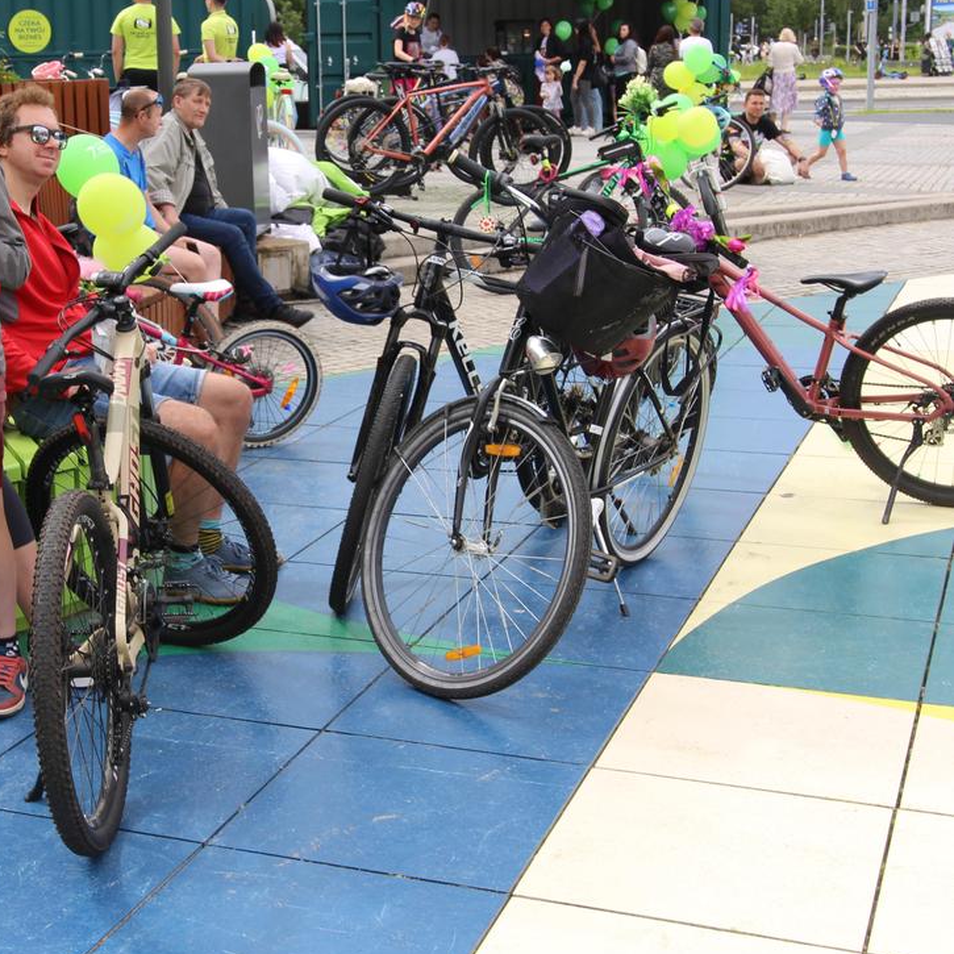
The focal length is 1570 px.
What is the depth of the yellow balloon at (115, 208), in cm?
432.8
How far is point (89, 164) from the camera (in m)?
5.312
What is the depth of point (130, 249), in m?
4.465
